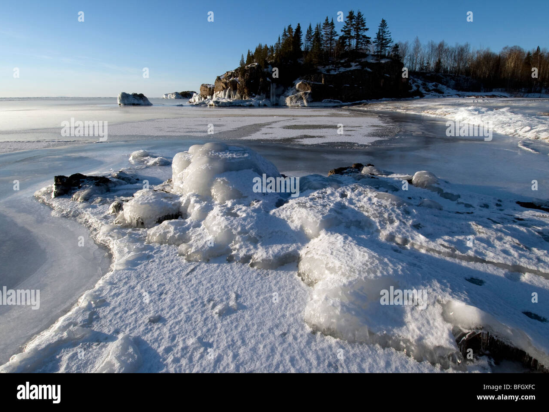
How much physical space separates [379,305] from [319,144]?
10351 mm

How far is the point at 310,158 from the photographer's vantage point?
31.1 ft

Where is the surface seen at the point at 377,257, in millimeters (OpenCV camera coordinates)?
(1053, 527, 2950)

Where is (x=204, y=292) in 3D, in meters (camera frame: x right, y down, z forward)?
(-0.73, 0.90, 3.02)

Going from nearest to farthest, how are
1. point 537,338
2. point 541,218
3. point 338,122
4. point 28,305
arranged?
point 537,338 → point 28,305 → point 541,218 → point 338,122

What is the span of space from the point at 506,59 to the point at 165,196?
289 ft

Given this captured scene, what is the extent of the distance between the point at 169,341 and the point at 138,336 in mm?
283

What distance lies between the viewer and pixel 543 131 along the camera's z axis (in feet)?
43.5

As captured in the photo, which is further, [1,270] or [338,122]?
[338,122]

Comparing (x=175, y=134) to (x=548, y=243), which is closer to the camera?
(x=548, y=243)

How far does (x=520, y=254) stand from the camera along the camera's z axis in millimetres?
3418

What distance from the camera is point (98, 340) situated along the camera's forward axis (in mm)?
2438

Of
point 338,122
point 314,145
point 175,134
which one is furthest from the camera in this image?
point 338,122

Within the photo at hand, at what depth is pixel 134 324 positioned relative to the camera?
2.61 metres

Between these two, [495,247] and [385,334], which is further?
[495,247]

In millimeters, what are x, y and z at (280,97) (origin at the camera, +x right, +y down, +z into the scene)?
(1282, -22773, 60764)

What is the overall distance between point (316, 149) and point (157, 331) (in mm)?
9522

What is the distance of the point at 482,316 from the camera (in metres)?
2.30

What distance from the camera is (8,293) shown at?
311 cm

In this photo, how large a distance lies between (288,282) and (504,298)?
2.09m

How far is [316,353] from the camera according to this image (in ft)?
7.53

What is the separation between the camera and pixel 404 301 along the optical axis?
101 inches

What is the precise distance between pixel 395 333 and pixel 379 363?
298 millimetres
